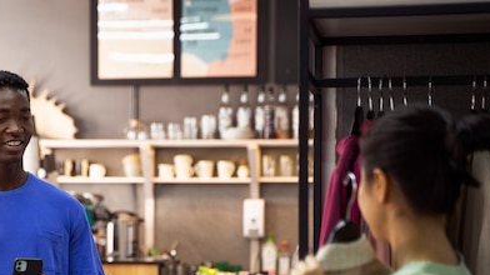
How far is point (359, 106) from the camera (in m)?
3.516
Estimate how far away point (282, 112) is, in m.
8.008
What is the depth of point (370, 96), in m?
3.725
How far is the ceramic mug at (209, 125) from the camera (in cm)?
815.6
